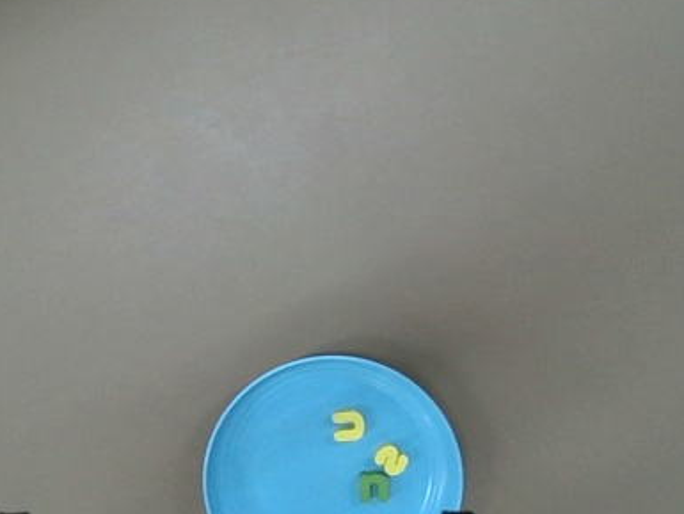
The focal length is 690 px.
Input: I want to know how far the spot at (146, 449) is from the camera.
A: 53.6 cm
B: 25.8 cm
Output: A: 53.6 cm
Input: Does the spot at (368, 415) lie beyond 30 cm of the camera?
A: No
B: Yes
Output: B: Yes
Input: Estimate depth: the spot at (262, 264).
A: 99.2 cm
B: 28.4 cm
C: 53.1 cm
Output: C: 53.1 cm
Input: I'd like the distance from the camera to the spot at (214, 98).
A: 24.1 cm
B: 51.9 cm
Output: B: 51.9 cm
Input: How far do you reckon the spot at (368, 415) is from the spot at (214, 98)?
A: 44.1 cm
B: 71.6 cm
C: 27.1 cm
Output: C: 27.1 cm
